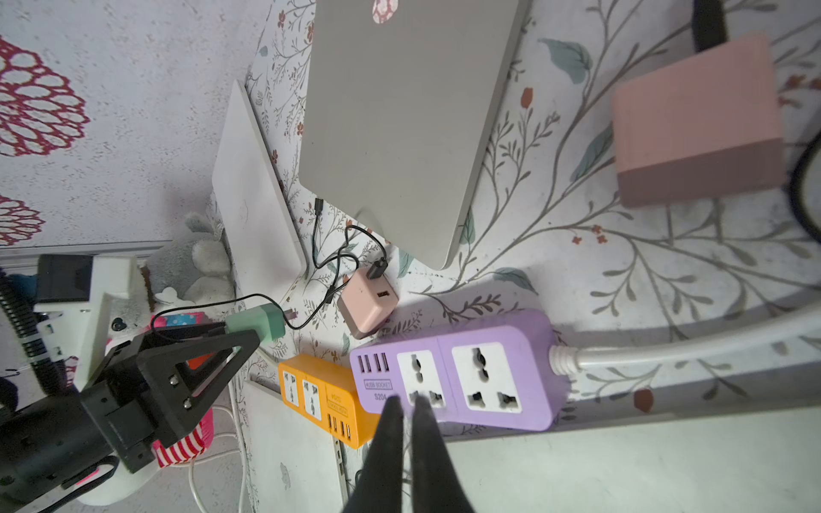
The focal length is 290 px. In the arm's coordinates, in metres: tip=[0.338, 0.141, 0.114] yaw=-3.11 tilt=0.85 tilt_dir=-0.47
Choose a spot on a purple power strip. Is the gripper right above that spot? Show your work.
Purple power strip: pixel (458, 368)
Where the gripper would land: (508, 349)
Gap right in the picture ≈ -0.030 m
Gap up in the picture ≈ -0.019 m
Picture right, in the arm's axes = (cos(yaw), sin(yaw)) = (cos(-3.11), sin(-3.11)) = (-1.000, -0.032)
Picture up, in the arm's axes = (-sin(yaw), cos(yaw)) = (0.032, -1.000)
Move = gap right * picture right + gap up * picture up = -0.030 * (-1.000, -0.032) + (-0.019) * (0.032, -1.000) = (0.029, 0.020) m
Target = tip + move = (0.338, 0.141) + (0.029, 0.020) = (0.367, 0.161) m
Length of the move = sqrt(0.029^2 + 0.020^2) = 0.035 m
Lined up (within 0.02 m)? 0.035 >= 0.02, so no
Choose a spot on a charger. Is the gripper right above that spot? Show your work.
Charger: pixel (268, 324)
Where the gripper would land: (508, 349)
Gap right in the picture ≈ -0.219 m
Gap up in the picture ≈ -0.032 m (measured parallel to the ground, though from here the point appears above the landing spot)
Picture right, in the arm's axes = (cos(yaw), sin(yaw)) = (cos(-3.11), sin(-3.11)) = (-1.000, -0.032)
Picture up, in the arm's axes = (-sin(yaw), cos(yaw)) = (0.032, -1.000)
Move = gap right * picture right + gap up * picture up = -0.219 * (-1.000, -0.032) + (-0.032) * (0.032, -1.000) = (0.218, 0.039) m
Target = tip + move = (0.338, 0.141) + (0.218, 0.039) = (0.556, 0.180) m
Length of the move = sqrt(0.218^2 + 0.039^2) = 0.221 m
Lined up (within 0.02 m)? 0.221 >= 0.02, so no
